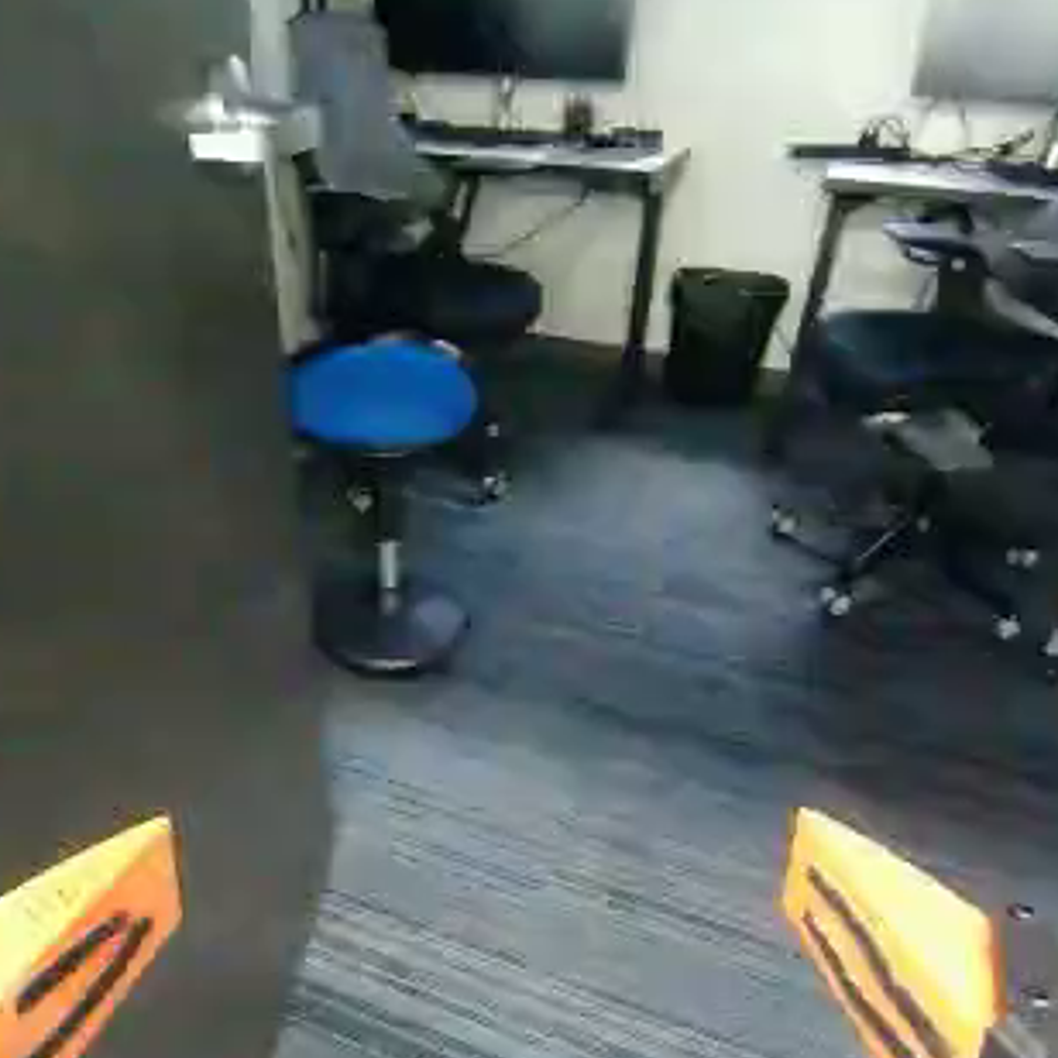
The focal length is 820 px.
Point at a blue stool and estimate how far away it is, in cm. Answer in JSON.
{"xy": [379, 407], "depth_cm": 132.7}
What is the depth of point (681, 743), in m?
1.48
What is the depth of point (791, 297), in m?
2.69
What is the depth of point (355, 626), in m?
1.65
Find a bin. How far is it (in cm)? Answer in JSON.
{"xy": [723, 307], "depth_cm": 255.8}
